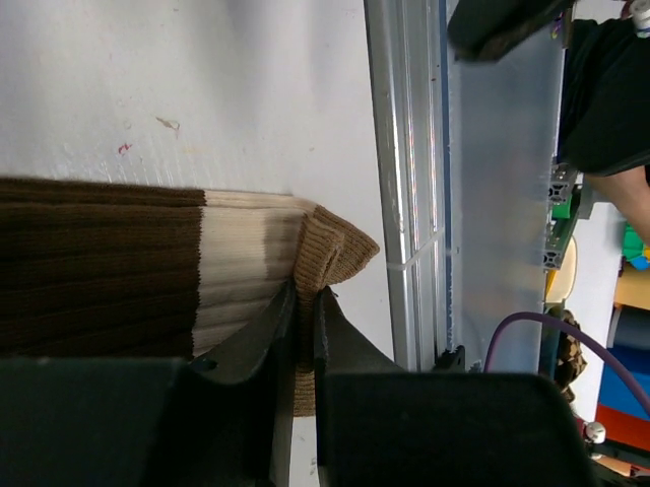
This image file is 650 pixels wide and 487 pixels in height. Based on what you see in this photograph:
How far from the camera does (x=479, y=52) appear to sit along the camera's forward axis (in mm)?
71

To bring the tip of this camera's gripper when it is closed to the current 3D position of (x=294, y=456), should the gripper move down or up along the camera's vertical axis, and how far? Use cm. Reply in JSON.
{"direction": "down", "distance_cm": 7.4}

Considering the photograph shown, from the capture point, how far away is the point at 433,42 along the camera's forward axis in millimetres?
226

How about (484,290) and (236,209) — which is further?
(484,290)

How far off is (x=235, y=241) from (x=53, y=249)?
0.052 m

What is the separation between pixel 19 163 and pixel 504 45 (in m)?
0.098

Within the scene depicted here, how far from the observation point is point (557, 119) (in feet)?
2.002

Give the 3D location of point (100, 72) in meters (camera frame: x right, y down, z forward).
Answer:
(-0.052, -0.040, 0.092)

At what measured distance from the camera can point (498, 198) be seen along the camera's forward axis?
38.3 cm

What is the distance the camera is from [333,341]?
3.58 inches

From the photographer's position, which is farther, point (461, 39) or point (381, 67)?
point (381, 67)

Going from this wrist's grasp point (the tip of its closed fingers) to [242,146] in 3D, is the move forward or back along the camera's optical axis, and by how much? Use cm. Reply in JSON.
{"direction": "back", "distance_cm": 2.1}

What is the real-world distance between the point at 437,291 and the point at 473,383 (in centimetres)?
26.2

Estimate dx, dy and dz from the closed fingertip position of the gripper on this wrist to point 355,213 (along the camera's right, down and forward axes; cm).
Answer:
(2.1, -3.3, 4.0)

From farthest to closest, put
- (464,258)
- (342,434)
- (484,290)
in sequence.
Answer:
1. (484,290)
2. (464,258)
3. (342,434)

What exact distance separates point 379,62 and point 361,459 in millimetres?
191

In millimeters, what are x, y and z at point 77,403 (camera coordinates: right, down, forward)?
(-20, 13, 31)

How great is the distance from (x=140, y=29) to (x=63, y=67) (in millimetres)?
22

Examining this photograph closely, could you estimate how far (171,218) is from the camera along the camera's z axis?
10.7 centimetres

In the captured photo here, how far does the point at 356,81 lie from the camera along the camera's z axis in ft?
0.575

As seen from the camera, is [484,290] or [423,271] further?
[484,290]

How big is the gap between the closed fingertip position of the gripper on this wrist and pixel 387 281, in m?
0.092

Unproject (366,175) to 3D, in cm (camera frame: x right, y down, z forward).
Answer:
(2.1, -3.4, 19.2)

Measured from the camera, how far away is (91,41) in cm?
8.9

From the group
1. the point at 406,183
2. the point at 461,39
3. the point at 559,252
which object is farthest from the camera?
the point at 559,252

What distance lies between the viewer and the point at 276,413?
0.075 metres

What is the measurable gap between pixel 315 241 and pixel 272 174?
1.13 inches
